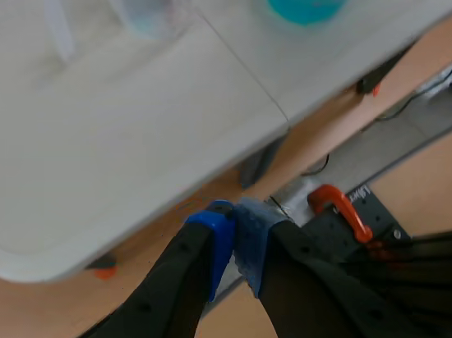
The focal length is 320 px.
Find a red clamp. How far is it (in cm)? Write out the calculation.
Location: (327, 194)
Endpoints: (312, 192), (371, 230)
Size in pixels = sqrt((371 - 312)^2 + (230 - 192)^2) = 70 px
Physical size: about 10.0 cm
Distance = focal length * physical size / size in pixels = 320 * 10.0 / 70 = 45.7 cm
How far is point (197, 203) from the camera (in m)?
0.483
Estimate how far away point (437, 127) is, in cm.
128.2
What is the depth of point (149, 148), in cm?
26.6
